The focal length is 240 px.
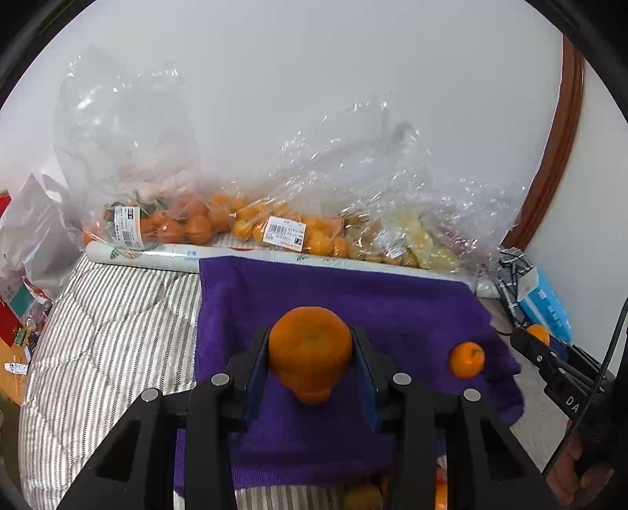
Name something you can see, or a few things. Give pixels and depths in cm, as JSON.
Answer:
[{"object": "purple towel", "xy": [373, 298], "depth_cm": 28.7}, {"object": "large orange", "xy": [310, 353], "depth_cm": 9.8}, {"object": "striped cover", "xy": [118, 334], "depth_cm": 18.9}, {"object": "white roll", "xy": [157, 255], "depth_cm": 24.8}]

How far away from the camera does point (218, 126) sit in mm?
287

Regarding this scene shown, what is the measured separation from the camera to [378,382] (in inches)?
2.92

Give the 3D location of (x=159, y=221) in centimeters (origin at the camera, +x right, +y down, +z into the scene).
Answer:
(-20.0, -6.8, 27.0)

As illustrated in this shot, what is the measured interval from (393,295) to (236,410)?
26.2cm

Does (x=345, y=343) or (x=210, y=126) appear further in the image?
(x=210, y=126)

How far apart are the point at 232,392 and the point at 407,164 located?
0.38 metres

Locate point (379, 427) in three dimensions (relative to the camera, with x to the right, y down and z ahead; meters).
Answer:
(0.022, 0.049, 0.063)

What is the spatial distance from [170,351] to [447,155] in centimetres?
52.2

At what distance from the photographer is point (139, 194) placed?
0.22m

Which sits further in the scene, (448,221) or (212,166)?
(448,221)

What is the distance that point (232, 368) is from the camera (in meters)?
0.08

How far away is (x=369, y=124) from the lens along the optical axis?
0.845 feet

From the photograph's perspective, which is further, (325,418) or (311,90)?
(311,90)

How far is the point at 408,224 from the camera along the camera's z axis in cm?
33.5

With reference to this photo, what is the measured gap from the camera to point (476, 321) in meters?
0.27

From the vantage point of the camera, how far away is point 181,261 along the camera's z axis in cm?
25.5

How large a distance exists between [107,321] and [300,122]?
362mm
